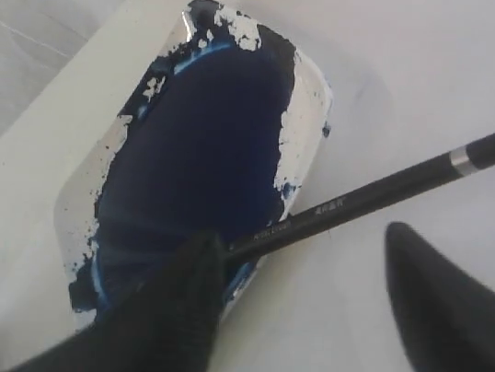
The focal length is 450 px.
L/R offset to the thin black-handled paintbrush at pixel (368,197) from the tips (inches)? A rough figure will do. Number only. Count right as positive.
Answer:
1
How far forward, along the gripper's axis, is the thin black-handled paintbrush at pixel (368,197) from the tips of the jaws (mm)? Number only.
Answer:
53
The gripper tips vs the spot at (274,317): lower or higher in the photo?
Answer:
higher
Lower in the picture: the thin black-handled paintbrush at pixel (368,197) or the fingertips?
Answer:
the fingertips
